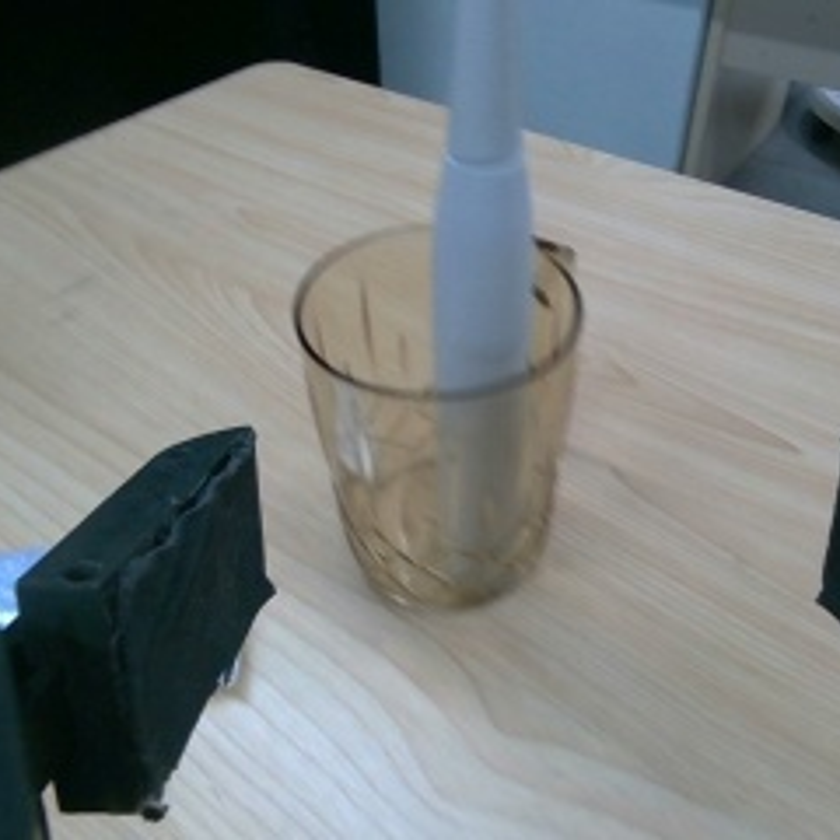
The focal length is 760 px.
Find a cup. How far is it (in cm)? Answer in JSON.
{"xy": [446, 505], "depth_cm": 21.4}
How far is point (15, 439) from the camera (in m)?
0.31
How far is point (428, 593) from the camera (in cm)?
24.4
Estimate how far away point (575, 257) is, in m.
0.40
